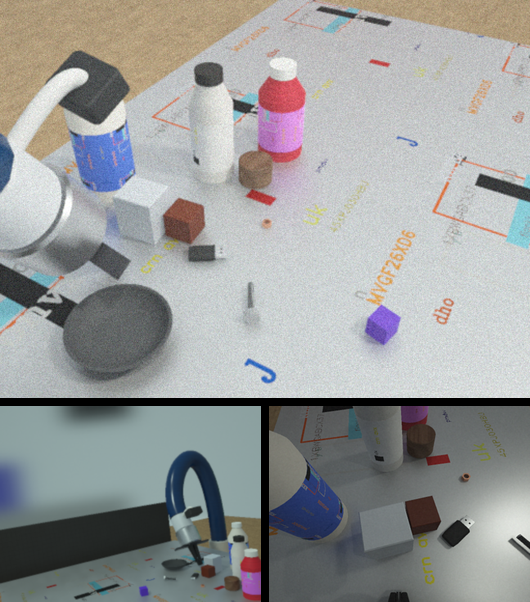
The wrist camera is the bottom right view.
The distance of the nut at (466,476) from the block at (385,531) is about 14.0cm.
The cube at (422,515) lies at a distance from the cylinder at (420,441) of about 10.5cm.
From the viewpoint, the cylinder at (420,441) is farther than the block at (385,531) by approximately 7.4cm.
